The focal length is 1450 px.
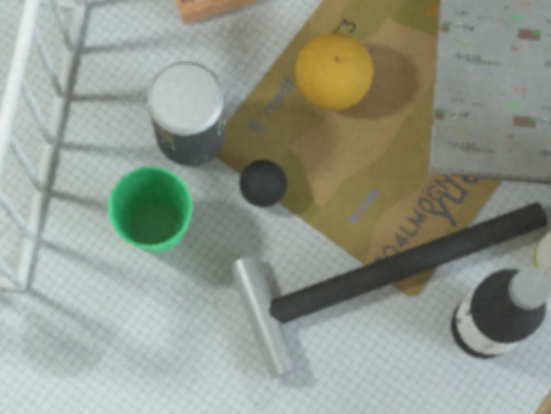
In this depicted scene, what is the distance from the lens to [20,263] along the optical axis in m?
1.322

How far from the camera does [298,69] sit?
133.1 cm

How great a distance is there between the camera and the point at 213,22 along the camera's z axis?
138.9cm

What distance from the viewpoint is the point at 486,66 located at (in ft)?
4.462

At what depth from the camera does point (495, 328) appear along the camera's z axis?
118.2 centimetres

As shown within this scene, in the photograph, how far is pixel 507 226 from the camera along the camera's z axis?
1326 millimetres

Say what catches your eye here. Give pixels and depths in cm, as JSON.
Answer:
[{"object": "bottle", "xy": [500, 312], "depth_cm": 116.2}]
